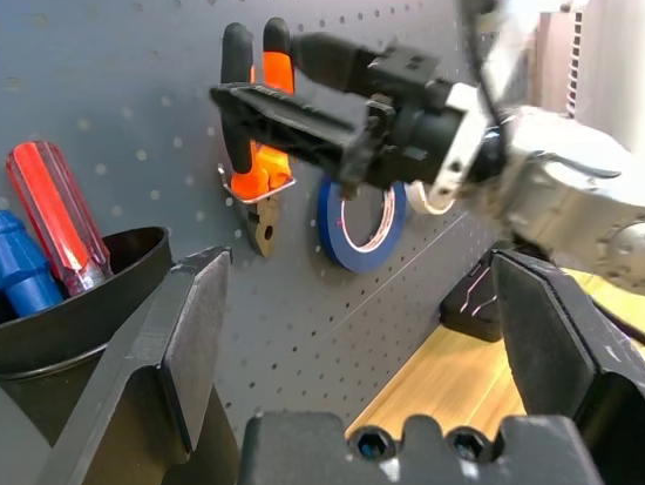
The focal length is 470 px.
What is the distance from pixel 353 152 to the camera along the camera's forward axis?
0.21m

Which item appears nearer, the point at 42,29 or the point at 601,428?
the point at 601,428

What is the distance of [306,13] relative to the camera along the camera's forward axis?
13.15 inches

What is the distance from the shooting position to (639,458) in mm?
71

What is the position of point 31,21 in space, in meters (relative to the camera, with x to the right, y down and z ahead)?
(-0.135, -0.102, 0.214)

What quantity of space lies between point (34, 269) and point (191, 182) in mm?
113

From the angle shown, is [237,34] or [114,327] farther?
[237,34]

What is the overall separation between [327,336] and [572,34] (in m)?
0.63

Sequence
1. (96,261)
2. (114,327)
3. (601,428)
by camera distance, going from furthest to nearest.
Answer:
(96,261) → (114,327) → (601,428)

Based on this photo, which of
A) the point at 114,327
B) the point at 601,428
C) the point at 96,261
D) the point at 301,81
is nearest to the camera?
the point at 601,428

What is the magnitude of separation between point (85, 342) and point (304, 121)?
13.3 centimetres

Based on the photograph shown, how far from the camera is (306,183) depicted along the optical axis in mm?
367

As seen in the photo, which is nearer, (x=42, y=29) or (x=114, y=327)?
(x=114, y=327)

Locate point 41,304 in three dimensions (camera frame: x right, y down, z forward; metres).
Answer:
(-0.119, 0.026, 0.196)

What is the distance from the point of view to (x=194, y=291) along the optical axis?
101 mm

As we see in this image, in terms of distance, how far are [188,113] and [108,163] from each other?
5.8cm

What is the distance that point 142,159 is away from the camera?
0.27 meters

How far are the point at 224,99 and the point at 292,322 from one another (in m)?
0.20

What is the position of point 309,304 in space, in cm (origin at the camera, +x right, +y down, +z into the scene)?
(-1.2, 5.2, 39.0)

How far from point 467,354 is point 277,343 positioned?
275mm

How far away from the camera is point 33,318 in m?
0.15

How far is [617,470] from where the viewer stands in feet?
0.25

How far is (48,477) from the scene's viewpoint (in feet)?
0.20
